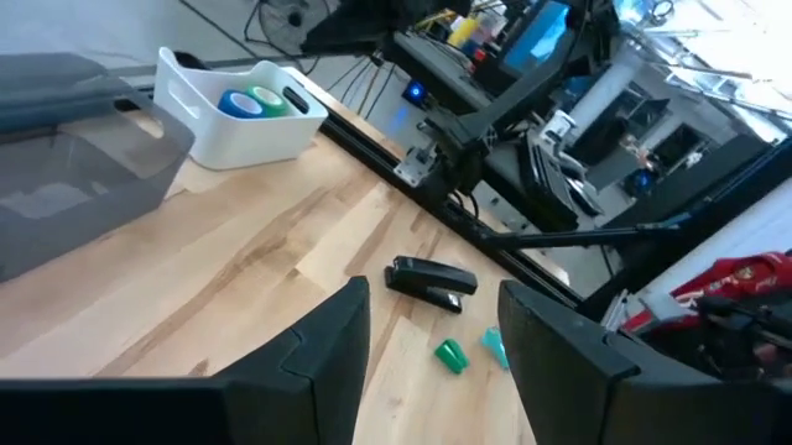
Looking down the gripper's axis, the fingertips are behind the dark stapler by 15.7 in.
